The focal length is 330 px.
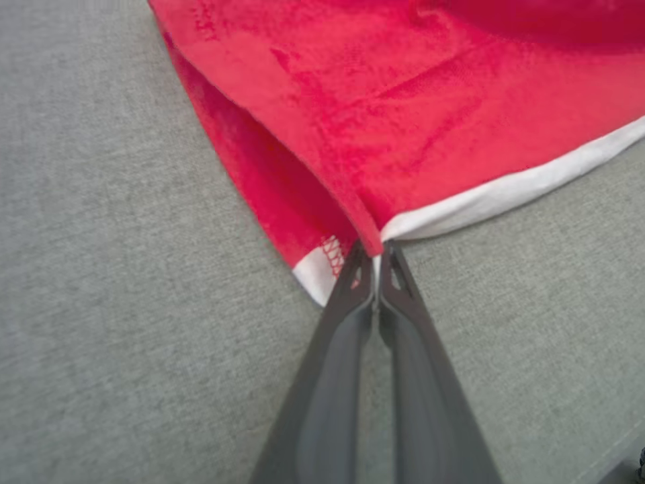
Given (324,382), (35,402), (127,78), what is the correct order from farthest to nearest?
(127,78), (35,402), (324,382)

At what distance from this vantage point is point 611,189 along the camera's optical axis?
0.126m

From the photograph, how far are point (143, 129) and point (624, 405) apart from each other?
20.0cm

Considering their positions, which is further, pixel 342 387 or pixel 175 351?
pixel 175 351

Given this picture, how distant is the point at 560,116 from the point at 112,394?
194 mm

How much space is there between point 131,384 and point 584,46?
24.2cm

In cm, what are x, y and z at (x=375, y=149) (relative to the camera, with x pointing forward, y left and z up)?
(12.1, -2.0, 3.5)

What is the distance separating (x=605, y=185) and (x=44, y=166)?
0.211 m

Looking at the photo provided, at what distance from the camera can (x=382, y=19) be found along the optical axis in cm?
14.0

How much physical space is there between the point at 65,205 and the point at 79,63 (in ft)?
0.205

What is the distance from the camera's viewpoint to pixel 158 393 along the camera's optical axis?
0.090 metres

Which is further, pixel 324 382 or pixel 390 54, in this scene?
pixel 390 54

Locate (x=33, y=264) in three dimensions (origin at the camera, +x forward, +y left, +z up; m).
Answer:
(0.099, 0.080, -0.006)

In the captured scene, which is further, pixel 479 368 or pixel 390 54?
pixel 390 54

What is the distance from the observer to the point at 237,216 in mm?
108

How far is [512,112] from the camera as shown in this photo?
0.134 metres

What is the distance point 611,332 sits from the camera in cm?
11.0

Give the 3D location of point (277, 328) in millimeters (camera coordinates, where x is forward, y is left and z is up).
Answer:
(97, 13, -25)

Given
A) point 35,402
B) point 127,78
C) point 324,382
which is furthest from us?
point 127,78

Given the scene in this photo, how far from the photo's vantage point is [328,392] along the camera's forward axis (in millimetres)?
60

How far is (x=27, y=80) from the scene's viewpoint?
0.406 ft

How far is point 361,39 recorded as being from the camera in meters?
0.138
